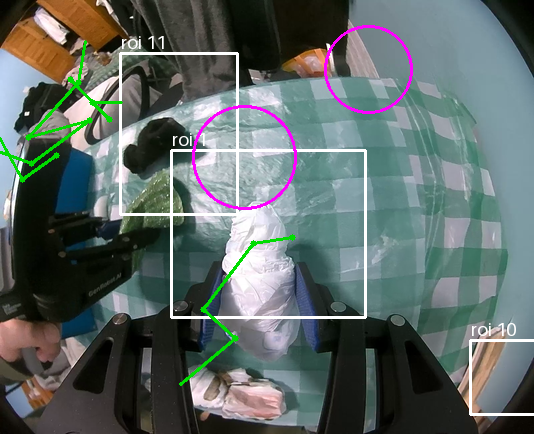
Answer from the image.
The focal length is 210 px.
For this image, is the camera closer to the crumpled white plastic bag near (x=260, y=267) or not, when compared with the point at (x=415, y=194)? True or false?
true
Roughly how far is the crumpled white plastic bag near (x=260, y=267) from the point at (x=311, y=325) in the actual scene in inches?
1.6
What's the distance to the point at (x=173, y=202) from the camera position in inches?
7.3
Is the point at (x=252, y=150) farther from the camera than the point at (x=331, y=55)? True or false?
false
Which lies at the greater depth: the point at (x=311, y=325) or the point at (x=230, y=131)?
point at (x=230, y=131)
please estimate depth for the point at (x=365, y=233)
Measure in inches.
6.1
